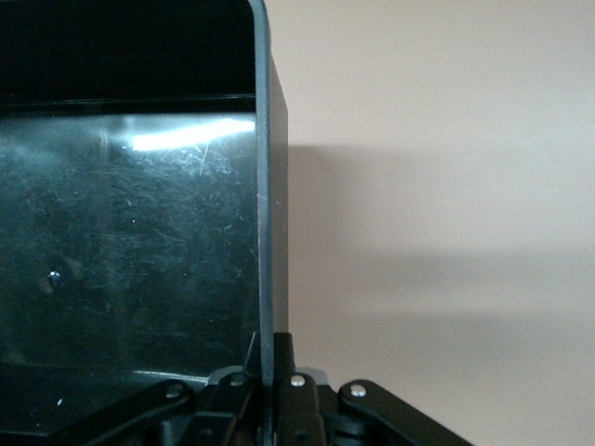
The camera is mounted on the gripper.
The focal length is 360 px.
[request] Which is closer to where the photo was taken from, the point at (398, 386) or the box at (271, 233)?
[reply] the box at (271, 233)
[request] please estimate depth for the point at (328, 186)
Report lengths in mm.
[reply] 307 mm
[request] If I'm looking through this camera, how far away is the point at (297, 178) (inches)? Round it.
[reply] 12 in
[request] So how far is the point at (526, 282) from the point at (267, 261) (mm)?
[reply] 282 mm
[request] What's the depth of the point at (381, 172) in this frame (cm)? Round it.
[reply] 30 cm
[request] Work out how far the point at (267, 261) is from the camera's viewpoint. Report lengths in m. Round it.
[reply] 0.11 m
